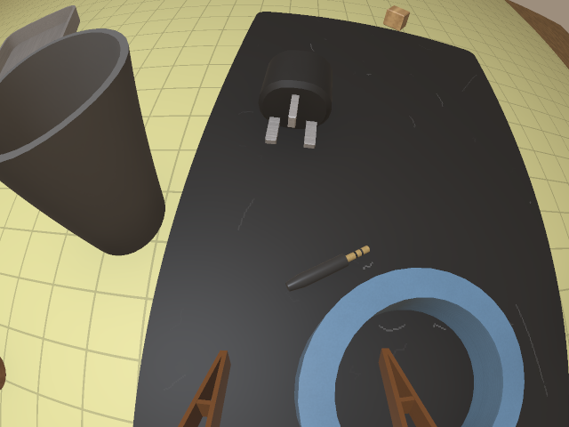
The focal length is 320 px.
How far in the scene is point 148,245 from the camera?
0.502 ft

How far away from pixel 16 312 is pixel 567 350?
325mm

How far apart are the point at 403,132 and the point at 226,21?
0.202m

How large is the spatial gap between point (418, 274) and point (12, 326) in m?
0.215

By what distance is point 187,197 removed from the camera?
0.548 ft

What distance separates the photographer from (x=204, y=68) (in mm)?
225

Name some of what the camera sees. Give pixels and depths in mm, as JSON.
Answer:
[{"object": "cube", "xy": [396, 18], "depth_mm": 264}, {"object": "plug", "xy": [324, 269], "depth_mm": 143}, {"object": "cup", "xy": [82, 152], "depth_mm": 81}]

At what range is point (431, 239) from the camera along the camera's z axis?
159 mm

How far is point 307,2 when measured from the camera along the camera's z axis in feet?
0.971

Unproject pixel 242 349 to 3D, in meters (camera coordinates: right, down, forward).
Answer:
(-0.019, 0.060, 0.130)

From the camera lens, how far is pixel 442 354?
0.422 ft

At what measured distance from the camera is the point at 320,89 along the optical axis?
6.44 inches

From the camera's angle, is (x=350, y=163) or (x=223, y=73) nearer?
(x=350, y=163)

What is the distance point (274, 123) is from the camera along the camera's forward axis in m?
0.180

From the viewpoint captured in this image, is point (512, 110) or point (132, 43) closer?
point (512, 110)

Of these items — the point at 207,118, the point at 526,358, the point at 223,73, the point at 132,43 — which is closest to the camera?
the point at 526,358

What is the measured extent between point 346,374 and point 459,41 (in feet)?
1.158

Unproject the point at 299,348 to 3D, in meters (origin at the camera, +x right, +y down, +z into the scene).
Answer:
(0.006, 0.060, 0.131)
